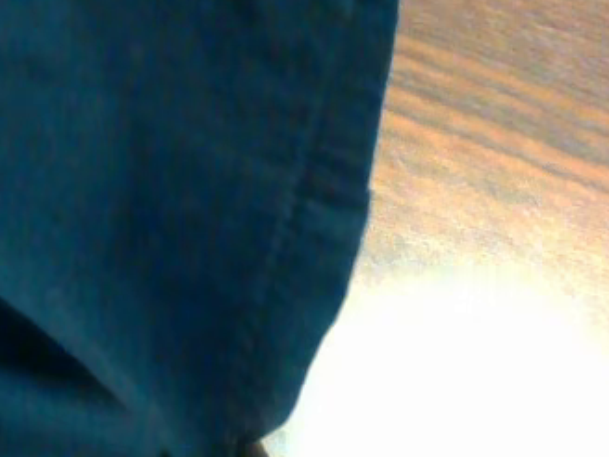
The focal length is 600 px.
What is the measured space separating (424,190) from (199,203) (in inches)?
3.47

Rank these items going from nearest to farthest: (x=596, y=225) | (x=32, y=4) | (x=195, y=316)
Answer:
(x=32, y=4)
(x=195, y=316)
(x=596, y=225)

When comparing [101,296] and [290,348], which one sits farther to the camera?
[290,348]

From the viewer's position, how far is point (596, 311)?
0.875 feet

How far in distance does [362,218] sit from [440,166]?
0.036 metres

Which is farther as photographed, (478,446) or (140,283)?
(478,446)

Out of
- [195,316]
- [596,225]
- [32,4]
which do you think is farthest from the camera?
[596,225]

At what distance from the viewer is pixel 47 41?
209 millimetres

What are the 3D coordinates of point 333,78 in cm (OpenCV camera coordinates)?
(1.0, -5.6, 23.0)

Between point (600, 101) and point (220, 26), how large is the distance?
0.481 feet

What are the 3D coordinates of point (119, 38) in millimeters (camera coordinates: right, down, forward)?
(-68, -70, 215)

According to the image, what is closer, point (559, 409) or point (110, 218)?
point (110, 218)

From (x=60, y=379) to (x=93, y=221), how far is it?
6.4cm

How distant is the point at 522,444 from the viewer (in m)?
0.277

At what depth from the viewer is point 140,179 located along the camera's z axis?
0.736 ft

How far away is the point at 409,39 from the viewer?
9.19 inches

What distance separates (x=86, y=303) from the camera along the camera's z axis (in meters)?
0.224

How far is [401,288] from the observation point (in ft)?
0.834

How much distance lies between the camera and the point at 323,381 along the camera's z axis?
259 mm

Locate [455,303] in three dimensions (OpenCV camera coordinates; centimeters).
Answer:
(6.0, 3.1, 25.8)

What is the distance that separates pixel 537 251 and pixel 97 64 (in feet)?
0.614

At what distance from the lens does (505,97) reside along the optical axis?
0.243m

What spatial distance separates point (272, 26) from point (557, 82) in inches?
4.33
